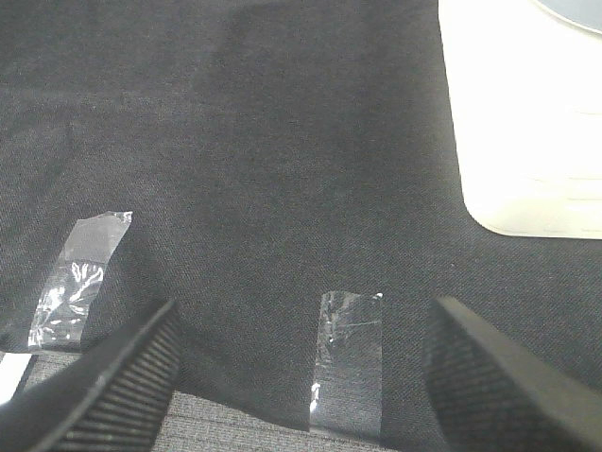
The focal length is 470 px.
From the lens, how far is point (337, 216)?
40.1cm

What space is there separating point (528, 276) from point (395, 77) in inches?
9.46

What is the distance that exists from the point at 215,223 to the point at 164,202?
5.1 centimetres

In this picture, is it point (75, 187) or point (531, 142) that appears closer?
point (531, 142)

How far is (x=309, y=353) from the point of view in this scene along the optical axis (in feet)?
1.123

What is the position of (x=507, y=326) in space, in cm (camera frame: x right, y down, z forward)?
(14.8, 7.2, 34.5)

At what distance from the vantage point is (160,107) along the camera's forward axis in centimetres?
47.6

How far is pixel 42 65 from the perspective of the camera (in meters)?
0.516

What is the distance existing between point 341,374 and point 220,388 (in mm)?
85

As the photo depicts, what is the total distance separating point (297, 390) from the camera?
13.00 inches

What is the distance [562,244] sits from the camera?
1.231 feet

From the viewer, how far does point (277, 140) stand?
44.9 centimetres

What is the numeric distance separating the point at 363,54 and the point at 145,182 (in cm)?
26.6

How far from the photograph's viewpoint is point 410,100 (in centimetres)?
46.7

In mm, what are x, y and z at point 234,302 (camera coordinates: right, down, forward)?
(-51, 58, 365)

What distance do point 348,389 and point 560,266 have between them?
0.619ft

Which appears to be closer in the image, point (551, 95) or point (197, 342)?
point (551, 95)

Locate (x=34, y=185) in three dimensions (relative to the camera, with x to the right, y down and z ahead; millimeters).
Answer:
(-238, -36, 426)

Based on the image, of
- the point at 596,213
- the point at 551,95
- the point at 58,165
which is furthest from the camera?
the point at 58,165

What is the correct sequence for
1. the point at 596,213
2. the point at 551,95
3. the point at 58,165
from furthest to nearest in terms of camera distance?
the point at 58,165 > the point at 596,213 > the point at 551,95

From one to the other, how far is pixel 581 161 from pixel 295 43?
33.7 centimetres

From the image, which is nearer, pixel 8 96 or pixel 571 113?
pixel 571 113

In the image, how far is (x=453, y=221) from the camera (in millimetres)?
392
